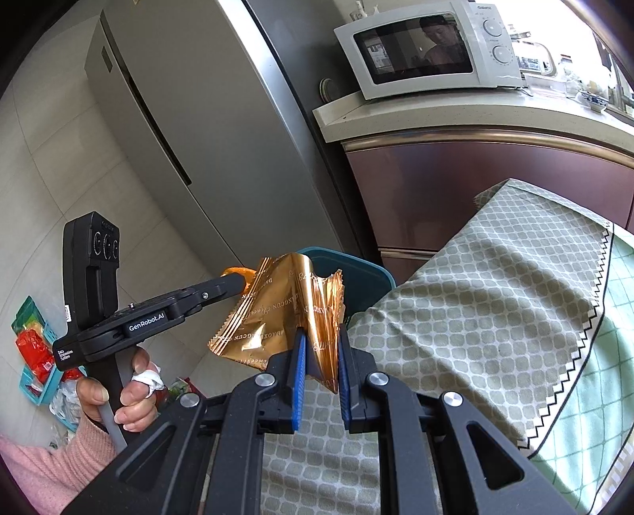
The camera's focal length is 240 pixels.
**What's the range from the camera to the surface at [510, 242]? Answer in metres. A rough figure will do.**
0.18

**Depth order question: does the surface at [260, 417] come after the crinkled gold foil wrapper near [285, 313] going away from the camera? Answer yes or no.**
No.

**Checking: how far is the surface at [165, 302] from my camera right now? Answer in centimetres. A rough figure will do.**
14

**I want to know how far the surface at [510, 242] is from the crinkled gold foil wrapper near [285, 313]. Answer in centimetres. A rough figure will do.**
21

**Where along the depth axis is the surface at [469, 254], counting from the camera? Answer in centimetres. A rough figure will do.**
19

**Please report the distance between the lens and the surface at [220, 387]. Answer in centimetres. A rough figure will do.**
112

